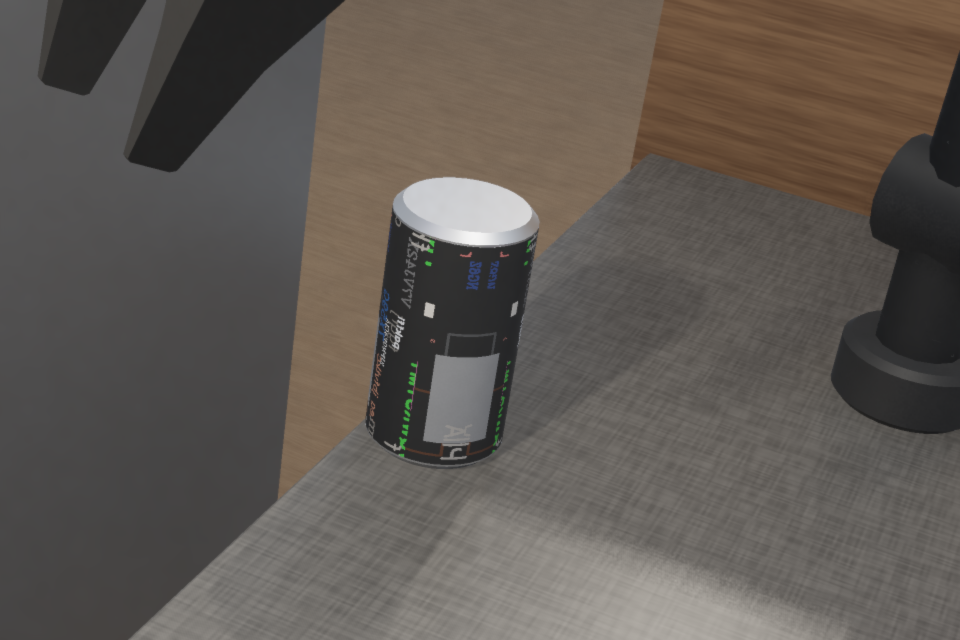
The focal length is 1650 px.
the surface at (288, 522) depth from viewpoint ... 28.1 inches
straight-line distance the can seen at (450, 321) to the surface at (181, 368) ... 20.6 inches
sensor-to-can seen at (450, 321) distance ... 28.6 inches
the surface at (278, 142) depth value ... 48.8 inches
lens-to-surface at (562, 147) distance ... 137.2 inches
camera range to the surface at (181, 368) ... 47.5 inches
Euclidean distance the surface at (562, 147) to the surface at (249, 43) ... 122.9 inches
